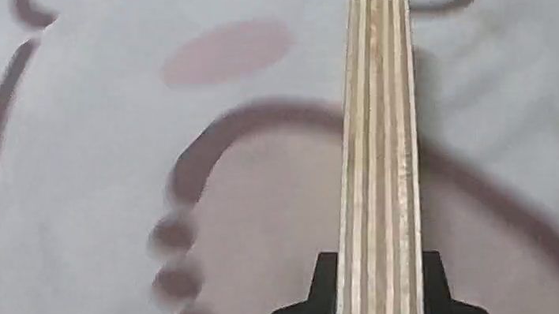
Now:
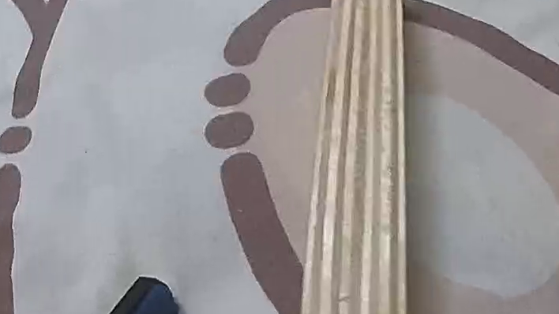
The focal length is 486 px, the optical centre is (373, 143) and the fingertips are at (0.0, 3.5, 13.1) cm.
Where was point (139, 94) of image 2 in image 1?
[87, 233]
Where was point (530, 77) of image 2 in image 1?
[490, 210]
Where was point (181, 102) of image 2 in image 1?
[129, 247]
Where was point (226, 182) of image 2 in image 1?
out of view
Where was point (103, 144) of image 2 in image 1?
[55, 291]
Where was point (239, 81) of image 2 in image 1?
[187, 221]
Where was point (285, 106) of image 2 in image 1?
[234, 253]
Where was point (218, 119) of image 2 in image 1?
[167, 268]
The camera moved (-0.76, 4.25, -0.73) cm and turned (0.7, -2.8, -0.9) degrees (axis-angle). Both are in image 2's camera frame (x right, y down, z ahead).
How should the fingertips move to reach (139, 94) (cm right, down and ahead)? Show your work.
Match in image 1: (87, 233)
Lens distortion: too large to triangulate
Depth by eye ≈ 13.7 cm
Right of the camera ≈ -7.2 cm
Down from the camera ≈ -1.5 cm
Offset = (right, down, depth) - fingertips = (-7.2, -1.5, 13.7) - (0.0, 3.5, 13.1) = (-7.2, -5.0, 0.6) cm
Would closing now pinch that exact spot? no
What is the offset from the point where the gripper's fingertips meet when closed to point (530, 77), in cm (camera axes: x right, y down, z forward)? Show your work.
Match in image 1: (490, 210)
Lens distortion: small
Without the rotation = (490, 210) rotated by (-0.7, 2.8, 0.9) degrees = (515, 219)
Disparity in y = 219 - 77 = 142 px
Pixels from centre = 219 - 143 = 76 px
Depth = (focal length * move down - pixels from centre * move ahead) / disparity = (486 * 4.25 - 76 * (-0.73)) / 142 = (2065.5 - (-55.48)) / 142 = 2120.98 / 142 = 14.9 cm
Right of the camera ≈ 5.1 cm
Down from the camera ≈ -2.1 cm
Offset = (right, down, depth) - fingertips = (5.1, -2.1, 14.9) - (0.0, 3.5, 13.1) = (5.1, -5.6, 1.8) cm
Would closing now pinch that exact spot? no
